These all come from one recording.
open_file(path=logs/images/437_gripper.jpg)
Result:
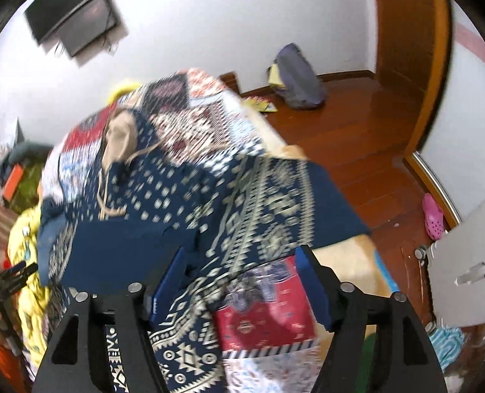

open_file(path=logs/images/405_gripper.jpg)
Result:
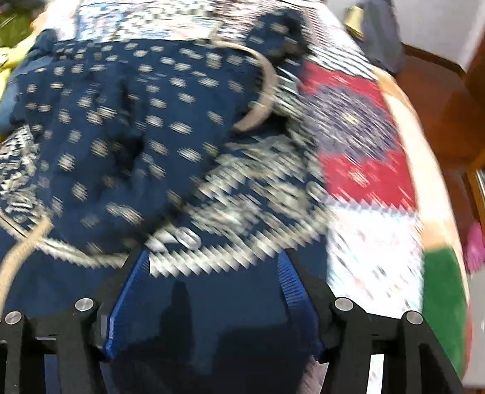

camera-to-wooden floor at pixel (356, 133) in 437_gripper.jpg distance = 38.4 inches
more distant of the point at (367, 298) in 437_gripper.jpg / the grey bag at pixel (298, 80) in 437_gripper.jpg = the grey bag at pixel (298, 80) in 437_gripper.jpg
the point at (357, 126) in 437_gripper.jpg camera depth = 39.7 inches
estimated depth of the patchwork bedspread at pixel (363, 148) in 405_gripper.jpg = 8.5 inches
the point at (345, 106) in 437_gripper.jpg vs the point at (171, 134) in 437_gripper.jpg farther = the point at (345, 106) in 437_gripper.jpg
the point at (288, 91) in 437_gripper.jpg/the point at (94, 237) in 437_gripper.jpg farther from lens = the point at (288, 91) in 437_gripper.jpg
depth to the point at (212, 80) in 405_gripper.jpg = 8.5 inches
